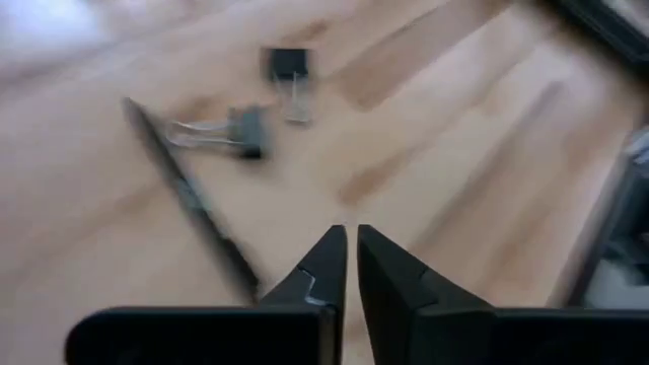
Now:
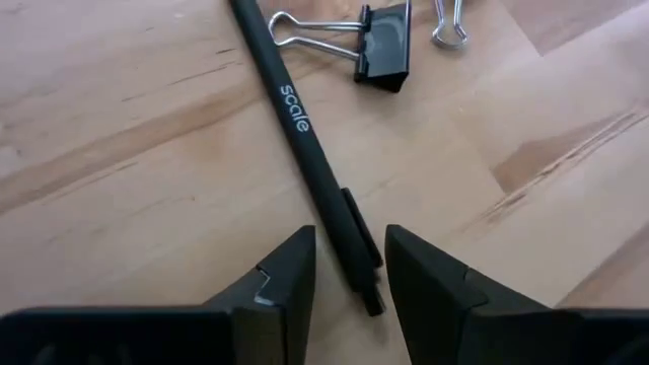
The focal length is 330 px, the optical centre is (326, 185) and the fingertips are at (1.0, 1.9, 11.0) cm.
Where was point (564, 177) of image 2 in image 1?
[390, 187]
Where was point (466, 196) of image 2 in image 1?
[321, 215]
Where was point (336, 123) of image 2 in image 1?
[227, 186]
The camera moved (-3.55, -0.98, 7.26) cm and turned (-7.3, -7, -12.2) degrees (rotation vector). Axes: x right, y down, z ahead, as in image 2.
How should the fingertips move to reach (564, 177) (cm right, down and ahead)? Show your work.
Match in image 1: (390, 187)
Lens distortion: small
Corrected for the turn = (390, 187) rotated by (7.3, 7, 12.2) degrees = (436, 163)
Shift in x = 436 − 564 = -128 px
Pixels from centre = 436 − 326 = 110 px
Depth = (focal length × move right − pixels from centre × move ahead) / shift = (330 × (-3.55) − 110 × 7.26) / (-128) = (-1171.5 − 798.6) / (-128) = -1970.1 / (-128) = 15.4 cm
Right of the camera ≈ 11.3 cm
Down from the camera ≈ -0.3 cm
Offset = (right, down, depth) − fingertips = (11.3, -0.3, 15.4) − (1.0, 1.9, 11.0) = (10.3, -2.2, 4.4) cm
Between the fingers? no
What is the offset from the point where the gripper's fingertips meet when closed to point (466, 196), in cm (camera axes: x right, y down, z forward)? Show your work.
Match in image 1: (321, 215)
Lens distortion: small
Corrected for the turn = (321, 215) rotated by (7.3, 7, 12.2) degrees = (359, 176)
Shift in x = 359 − 466 = -107 px
Pixels from centre = 359 − 326 = 33 px
Depth = (focal length × move right − pixels from centre × move ahead) / shift = (330 × (-3.55) − 33 × 7.26) / (-107) = (-1171.5 − 239.58) / (-107) = -1411.08 / (-107) = 13.2 cm
Right of the camera = (x − centre x) × depth / focal length = (466 − 326) × 13.2 / 330 = 5.6 cm
Down from the camera = (y − centre y) × depth / focal length = (196 − 185) × 13.2 / 330 = 0.4 cm
Offset = (right, down, depth) − fingertips = (5.6, 0.4, 13.2) − (1.0, 1.9, 11.0) = (4.6, -1.5, 2.2) cm
Between the fingers? no
